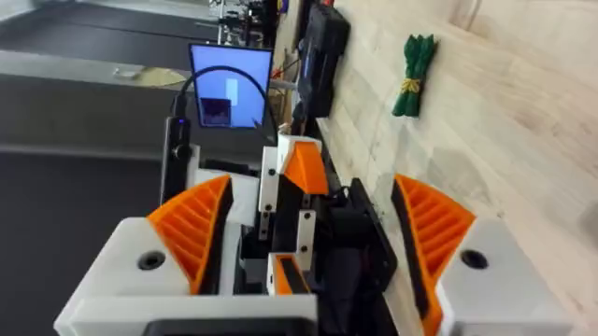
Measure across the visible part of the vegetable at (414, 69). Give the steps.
True size ≈ 9.9 cm
Edge pixels: (402, 116), (423, 35)
Apparent size = √((423 − 402)² + (116 − 35)²) = 84 px
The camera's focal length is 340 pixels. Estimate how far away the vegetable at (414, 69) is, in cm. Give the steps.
Distance from the camera = focal length × true size / apparent size = 340 × 9.9 / 84 = 40.1 cm
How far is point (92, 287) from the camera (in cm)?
13.1
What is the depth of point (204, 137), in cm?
364.2
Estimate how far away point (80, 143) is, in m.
3.355
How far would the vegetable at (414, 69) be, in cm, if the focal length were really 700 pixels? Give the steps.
Distance from the camera = focal length × true size / apparent size = 700 × 9.9 / 84 = 82.5 cm
